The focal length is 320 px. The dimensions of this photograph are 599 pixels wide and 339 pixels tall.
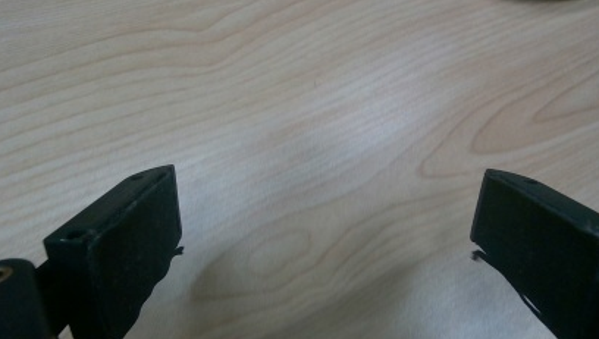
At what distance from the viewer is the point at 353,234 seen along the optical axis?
11.9cm

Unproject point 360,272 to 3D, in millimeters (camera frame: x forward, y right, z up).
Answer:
(113, 21, -36)

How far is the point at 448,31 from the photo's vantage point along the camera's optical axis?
17.4cm

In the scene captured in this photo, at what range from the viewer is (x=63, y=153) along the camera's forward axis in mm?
127

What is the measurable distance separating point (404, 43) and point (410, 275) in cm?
11.8

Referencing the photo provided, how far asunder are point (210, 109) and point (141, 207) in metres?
0.076

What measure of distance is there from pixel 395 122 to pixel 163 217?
0.344 feet

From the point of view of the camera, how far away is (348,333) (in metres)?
0.104

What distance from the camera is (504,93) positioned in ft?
0.509

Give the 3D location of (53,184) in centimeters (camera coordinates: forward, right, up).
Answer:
(12.1, -9.5, -0.6)

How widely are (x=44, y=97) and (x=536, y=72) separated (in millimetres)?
236

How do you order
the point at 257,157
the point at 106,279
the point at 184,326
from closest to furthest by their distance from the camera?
1. the point at 106,279
2. the point at 184,326
3. the point at 257,157

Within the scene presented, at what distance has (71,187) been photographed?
0.121 m

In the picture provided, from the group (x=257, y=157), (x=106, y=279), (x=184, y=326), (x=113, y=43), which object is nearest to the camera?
(x=106, y=279)

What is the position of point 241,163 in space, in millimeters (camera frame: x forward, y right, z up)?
(130, -24, 2)

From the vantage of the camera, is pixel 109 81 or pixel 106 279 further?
pixel 109 81

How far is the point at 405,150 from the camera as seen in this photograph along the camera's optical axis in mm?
137

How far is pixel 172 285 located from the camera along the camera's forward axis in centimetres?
10.7

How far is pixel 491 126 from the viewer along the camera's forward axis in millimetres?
145

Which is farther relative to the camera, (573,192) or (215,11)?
(215,11)

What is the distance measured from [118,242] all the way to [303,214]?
68 mm

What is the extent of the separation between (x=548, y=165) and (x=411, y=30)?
0.094 meters

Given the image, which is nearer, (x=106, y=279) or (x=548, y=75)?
(x=106, y=279)
